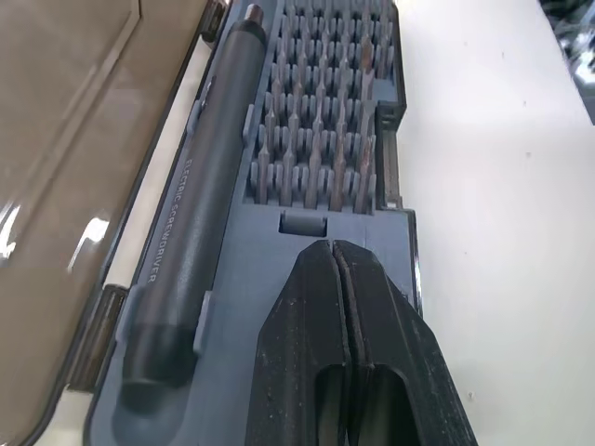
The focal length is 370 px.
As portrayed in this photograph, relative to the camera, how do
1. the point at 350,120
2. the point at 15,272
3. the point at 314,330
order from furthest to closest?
the point at 350,120 > the point at 15,272 > the point at 314,330

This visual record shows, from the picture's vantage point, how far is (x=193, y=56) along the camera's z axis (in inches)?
6.42

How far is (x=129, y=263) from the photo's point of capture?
0.11 m

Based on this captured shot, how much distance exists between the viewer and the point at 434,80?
0.524 feet

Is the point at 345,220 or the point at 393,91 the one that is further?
the point at 393,91

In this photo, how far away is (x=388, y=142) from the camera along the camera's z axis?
0.428ft

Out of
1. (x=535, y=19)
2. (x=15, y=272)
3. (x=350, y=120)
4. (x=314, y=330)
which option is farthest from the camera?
(x=535, y=19)

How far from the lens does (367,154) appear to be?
0.12 metres

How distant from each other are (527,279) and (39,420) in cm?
14.4

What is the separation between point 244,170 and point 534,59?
0.15 metres

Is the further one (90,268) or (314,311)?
(90,268)

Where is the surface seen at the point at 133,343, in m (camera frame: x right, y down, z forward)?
(-0.038, 0.028, 0.085)

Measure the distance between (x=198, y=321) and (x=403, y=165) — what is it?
0.297 feet

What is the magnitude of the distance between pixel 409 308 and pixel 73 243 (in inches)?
3.69

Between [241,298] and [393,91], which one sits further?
[393,91]

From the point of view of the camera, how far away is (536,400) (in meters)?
0.10

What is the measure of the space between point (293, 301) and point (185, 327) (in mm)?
33

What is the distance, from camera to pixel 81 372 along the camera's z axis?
9.5cm

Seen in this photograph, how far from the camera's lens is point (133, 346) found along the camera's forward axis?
0.08 m

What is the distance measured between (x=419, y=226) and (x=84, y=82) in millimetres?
122

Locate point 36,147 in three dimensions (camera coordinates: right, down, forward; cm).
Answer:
(-7.4, -2.2, 10.3)

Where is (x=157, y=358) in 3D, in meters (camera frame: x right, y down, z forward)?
(-0.031, 0.030, 0.082)

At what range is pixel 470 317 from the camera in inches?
4.25
